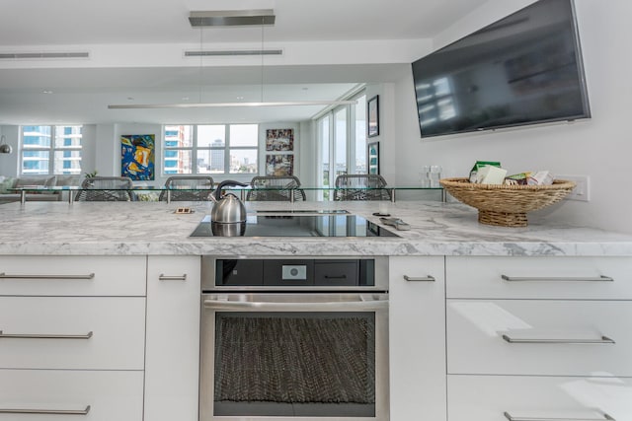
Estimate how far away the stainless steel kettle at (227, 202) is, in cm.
138.8
